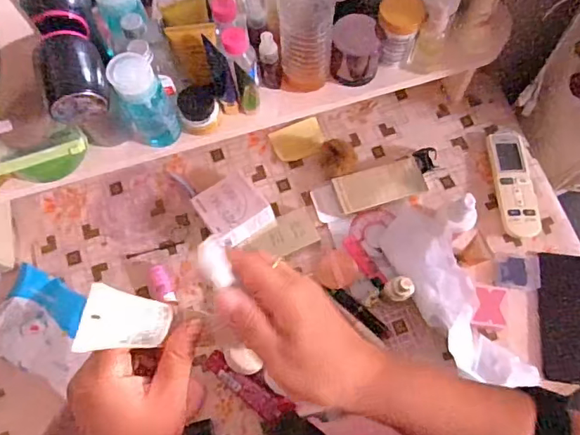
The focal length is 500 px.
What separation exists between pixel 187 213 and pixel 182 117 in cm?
14.7

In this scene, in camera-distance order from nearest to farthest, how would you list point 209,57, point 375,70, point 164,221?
point 209,57
point 375,70
point 164,221

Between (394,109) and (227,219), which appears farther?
(394,109)

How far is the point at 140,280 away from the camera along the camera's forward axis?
26.98 inches

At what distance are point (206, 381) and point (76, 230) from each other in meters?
0.27

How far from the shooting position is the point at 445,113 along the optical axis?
2.438ft

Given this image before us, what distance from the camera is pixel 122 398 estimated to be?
312 millimetres

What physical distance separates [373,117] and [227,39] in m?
0.28

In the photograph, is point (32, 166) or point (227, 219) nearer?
point (32, 166)

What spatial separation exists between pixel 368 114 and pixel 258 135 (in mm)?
173

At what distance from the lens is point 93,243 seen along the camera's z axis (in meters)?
0.70

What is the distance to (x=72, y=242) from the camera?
2.290 feet

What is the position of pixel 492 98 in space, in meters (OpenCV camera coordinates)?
(0.315, -0.186, 0.745)

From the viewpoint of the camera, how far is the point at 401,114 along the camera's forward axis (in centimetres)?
75.1

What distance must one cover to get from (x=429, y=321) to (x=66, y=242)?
48.9cm

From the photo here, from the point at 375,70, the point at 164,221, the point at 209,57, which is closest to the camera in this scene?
the point at 209,57

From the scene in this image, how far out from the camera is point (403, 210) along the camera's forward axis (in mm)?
689

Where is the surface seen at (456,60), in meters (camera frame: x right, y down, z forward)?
(0.232, -0.219, 0.664)

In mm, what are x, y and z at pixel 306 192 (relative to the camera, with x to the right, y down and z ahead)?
(24, -37, 701)

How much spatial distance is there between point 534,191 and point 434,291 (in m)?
0.22

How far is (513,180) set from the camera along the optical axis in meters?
0.68

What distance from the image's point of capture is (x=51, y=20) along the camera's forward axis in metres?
0.52

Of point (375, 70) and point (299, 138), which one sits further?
point (299, 138)
